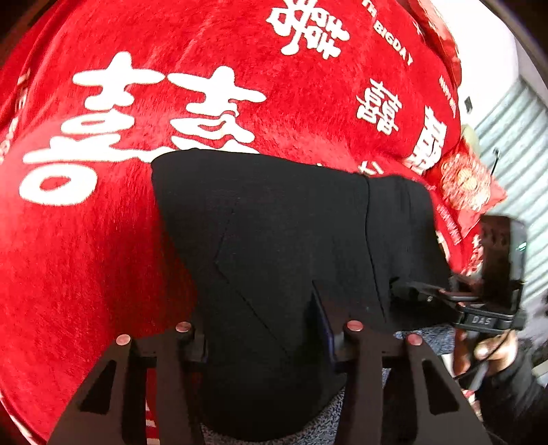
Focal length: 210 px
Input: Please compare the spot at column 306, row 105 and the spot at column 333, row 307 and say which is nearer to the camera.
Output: The spot at column 333, row 307.
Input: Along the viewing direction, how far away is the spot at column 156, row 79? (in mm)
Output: ~234 millimeters.
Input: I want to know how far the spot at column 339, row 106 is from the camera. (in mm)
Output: ~424 millimeters.
